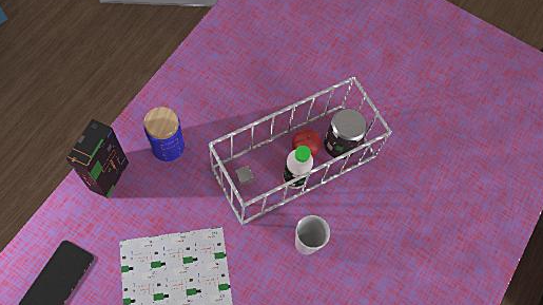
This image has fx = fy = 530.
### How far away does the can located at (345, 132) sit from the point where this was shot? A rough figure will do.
42 inches

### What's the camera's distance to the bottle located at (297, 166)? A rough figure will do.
41 inches

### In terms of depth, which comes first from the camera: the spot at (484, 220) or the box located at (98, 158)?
the box located at (98, 158)

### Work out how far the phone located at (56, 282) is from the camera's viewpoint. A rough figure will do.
40 inches

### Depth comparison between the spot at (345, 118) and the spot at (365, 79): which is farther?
the spot at (365, 79)

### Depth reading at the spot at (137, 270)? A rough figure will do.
41 inches

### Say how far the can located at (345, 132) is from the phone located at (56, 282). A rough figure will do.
25 inches

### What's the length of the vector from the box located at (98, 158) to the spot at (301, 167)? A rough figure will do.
15 inches

